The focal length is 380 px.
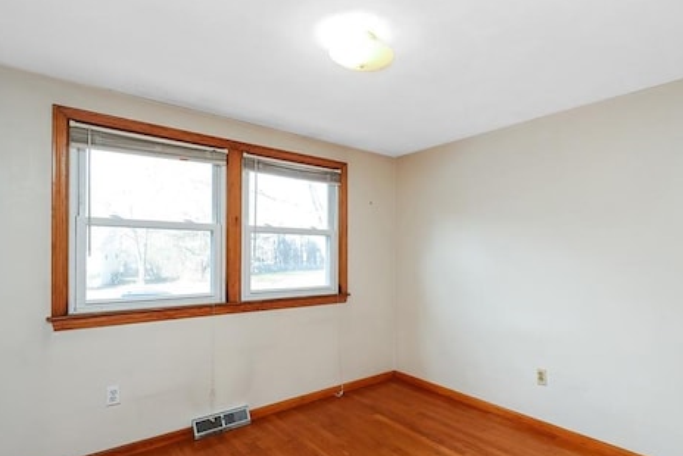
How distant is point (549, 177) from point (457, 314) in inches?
56.4

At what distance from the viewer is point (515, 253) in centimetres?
292

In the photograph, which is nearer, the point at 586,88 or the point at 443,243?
the point at 586,88

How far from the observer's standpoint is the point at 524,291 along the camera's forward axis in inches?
112

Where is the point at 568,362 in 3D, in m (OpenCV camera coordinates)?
(1.63, 0.97, 2.52)

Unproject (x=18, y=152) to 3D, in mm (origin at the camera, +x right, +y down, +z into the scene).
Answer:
(-1800, -419, 2475)

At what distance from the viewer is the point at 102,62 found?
2336 millimetres

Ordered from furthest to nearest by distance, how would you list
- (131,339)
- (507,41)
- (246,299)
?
(246,299) → (131,339) → (507,41)

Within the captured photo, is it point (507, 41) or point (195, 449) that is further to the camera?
point (195, 449)

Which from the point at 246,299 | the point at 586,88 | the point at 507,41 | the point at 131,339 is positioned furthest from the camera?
the point at 246,299

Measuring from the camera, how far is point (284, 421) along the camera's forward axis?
3.05 meters

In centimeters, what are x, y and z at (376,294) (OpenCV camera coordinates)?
(38, 70, 393)

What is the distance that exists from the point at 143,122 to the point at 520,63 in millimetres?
2431

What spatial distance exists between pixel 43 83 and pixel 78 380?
1787 mm

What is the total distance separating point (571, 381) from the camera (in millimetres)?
2493

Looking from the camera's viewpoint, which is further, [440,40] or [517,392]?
[517,392]

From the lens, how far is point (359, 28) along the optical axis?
5.90 feet

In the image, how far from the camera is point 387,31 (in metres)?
1.83

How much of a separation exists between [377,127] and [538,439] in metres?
2.68

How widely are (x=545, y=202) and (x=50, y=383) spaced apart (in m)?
3.43

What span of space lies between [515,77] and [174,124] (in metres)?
2.32

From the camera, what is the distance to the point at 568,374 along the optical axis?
8.25 ft

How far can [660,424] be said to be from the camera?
204cm
